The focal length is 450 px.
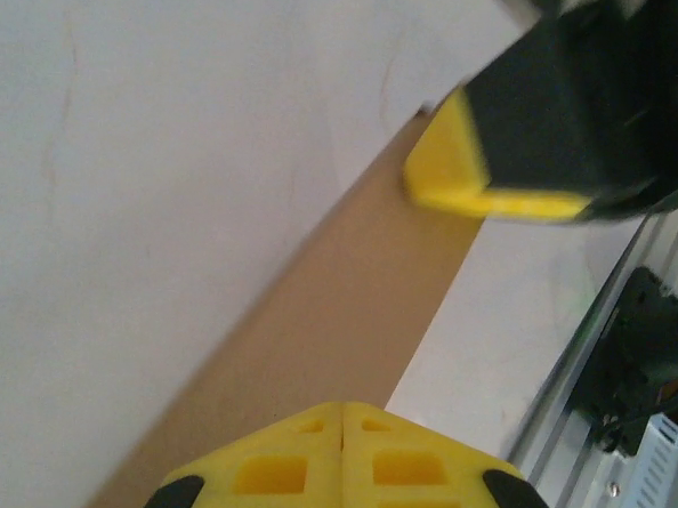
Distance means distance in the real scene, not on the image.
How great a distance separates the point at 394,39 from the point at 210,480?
49.1 cm

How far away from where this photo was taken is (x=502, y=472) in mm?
63

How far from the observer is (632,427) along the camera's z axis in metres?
0.381

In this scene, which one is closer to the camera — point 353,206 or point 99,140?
point 353,206

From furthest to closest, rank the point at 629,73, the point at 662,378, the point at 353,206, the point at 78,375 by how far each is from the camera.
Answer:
the point at 662,378 → the point at 78,375 → the point at 353,206 → the point at 629,73

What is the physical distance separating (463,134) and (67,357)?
0.801 feet

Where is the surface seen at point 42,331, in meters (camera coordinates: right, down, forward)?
(-0.170, 0.045, 0.254)

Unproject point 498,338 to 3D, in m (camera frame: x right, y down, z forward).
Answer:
(0.134, 0.071, 0.376)

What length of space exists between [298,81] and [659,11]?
12.31 inches

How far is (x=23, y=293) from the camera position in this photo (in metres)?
0.258

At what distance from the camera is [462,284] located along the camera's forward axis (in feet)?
1.258

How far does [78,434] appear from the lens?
9.55 inches

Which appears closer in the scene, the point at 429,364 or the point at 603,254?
the point at 429,364

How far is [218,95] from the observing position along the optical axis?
36.2 centimetres

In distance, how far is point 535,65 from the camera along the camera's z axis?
14.2cm

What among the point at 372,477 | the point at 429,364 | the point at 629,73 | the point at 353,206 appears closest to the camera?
the point at 372,477

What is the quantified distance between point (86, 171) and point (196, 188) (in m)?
0.072

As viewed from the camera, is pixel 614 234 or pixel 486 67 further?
pixel 614 234

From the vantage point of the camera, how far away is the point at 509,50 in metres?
0.146

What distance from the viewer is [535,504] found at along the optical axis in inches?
2.21

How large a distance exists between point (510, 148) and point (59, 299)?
259 millimetres

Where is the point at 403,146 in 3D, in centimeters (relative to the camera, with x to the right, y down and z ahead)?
(2.7, -4.6, 19.2)

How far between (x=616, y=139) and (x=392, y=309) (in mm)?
91
